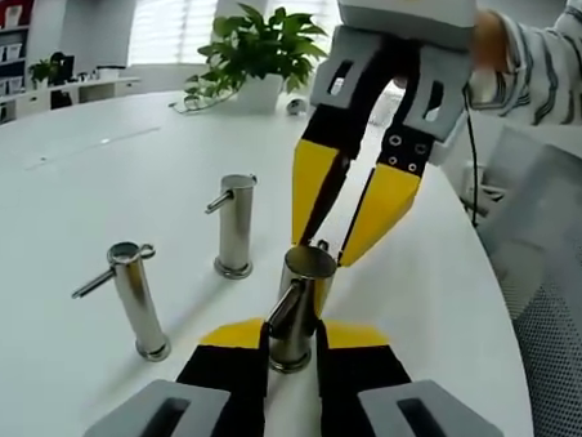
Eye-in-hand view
**Question:** Quick one: depth of the spot at pixel (274,75)?
A: 0.403 m B: 0.724 m
**Answer:** B: 0.724 m

**Question:** What's the depth to the spot at pixel (281,258)?
A: 0.200 m B: 0.815 m C: 0.403 m
**Answer:** A: 0.200 m

**Question:** Tell me how far into the scene the spot at pixel (202,355) sits, measured from the camera.
A: 0.128 m B: 0.076 m C: 0.046 m D: 0.027 m
**Answer:** B: 0.076 m

**Question:** For this image, determine the depth of the spot at pixel (116,120).
A: 0.513 m B: 0.960 m C: 0.275 m
**Answer:** A: 0.513 m

**Question:** Find the depth of the spot at pixel (416,165).
A: 0.104 m B: 0.067 m
**Answer:** A: 0.104 m

**Question:** What is the depth value of the spot at pixel (110,402)?
A: 0.080 m B: 0.154 m
**Answer:** A: 0.080 m

**Question:** How far does the camera sit from the spot at pixel (289,348)?
A: 0.436 m B: 0.113 m C: 0.222 m D: 0.858 m
**Answer:** B: 0.113 m

**Question:** The spot at pixel (289,348) to the spot at pixel (202,355), how far?
A: 0.014 m B: 0.047 m C: 0.026 m D: 0.008 m
**Answer:** B: 0.047 m

